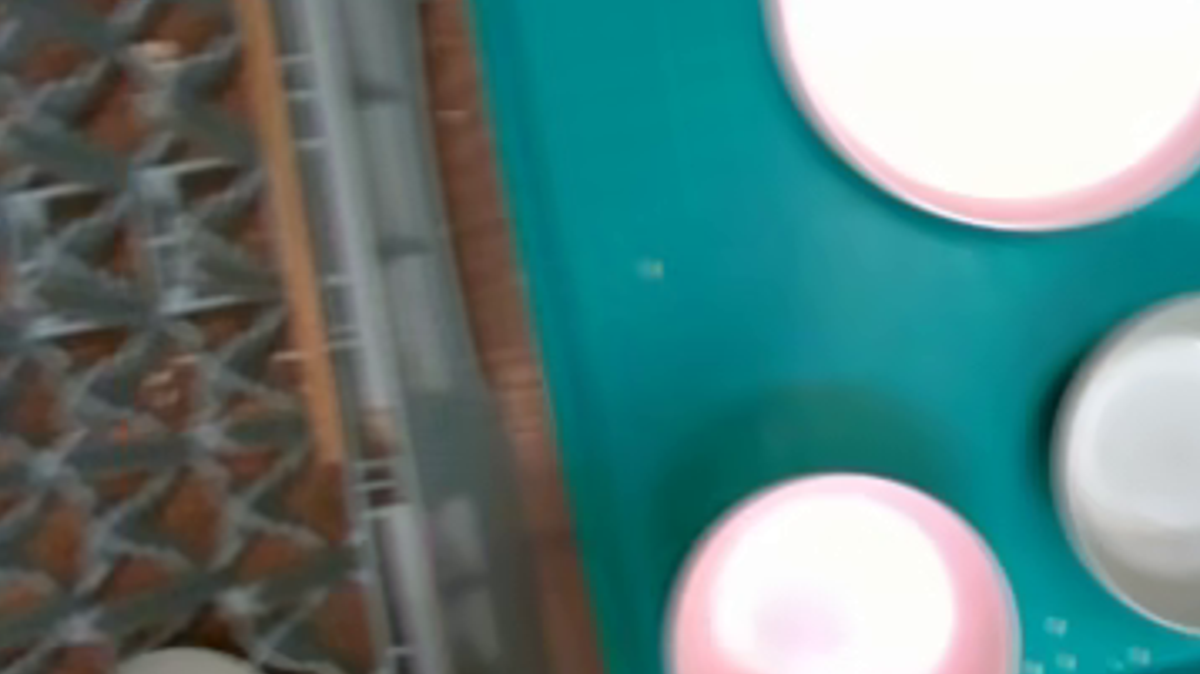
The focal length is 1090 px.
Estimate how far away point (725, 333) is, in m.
0.423
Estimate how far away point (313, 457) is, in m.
0.416
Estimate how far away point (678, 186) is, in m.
0.421
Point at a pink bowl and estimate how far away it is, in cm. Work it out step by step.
Position in the image: (843, 615)
Edge pixels: (668, 645), (1017, 645)
Size in the image = 1017 − 668 = 349 px
True size ≈ 12.1 cm
Distance from the camera = focal length × true size ÷ size in the image = 1090 × 12.1 ÷ 349 = 37.8 cm
